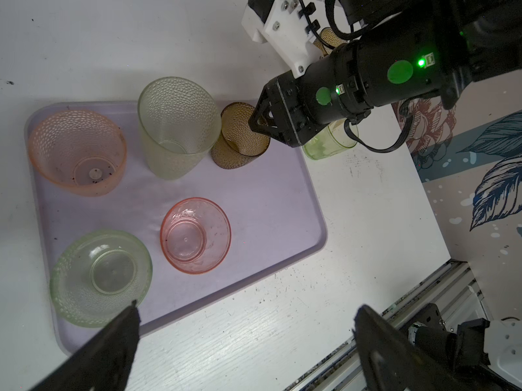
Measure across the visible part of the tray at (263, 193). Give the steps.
True size ≈ 38.7 cm
Edge pixels: (39, 229), (312, 188)
Size in the image = √((312 − 39)² + (229 − 188)²) = 276 px
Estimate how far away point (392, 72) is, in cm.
15.8
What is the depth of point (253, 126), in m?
0.29
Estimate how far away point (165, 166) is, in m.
0.24
